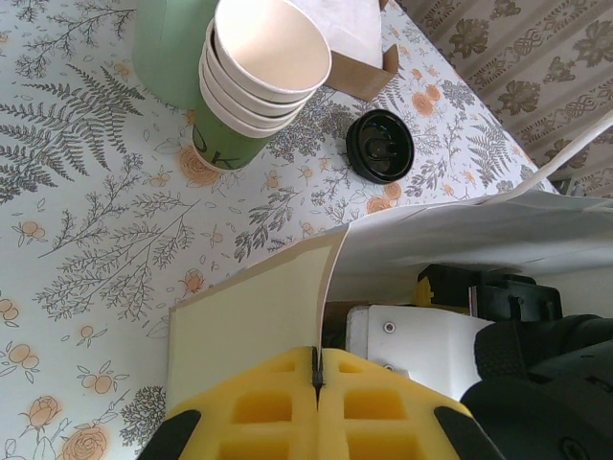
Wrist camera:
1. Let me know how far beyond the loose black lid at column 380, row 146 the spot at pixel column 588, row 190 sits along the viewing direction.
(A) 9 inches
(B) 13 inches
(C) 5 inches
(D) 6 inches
A
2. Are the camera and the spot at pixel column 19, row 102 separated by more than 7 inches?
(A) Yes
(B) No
A
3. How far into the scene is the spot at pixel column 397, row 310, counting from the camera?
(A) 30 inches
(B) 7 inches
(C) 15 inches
B
